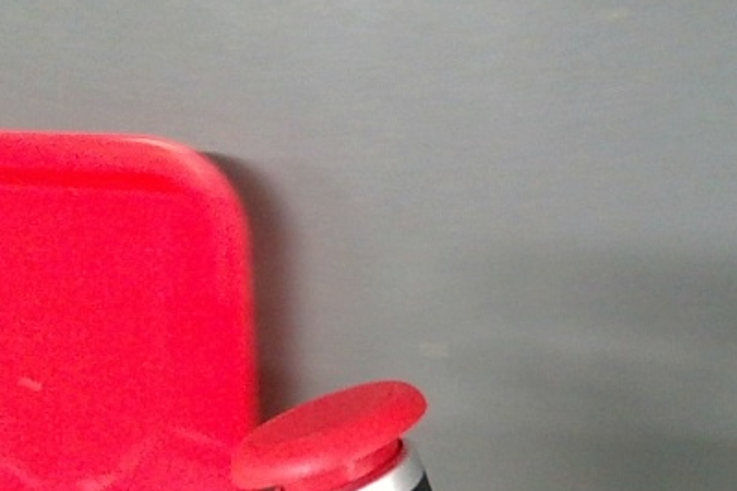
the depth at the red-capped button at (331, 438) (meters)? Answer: approximately 0.125 meters
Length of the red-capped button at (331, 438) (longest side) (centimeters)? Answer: approximately 3.8 centimeters
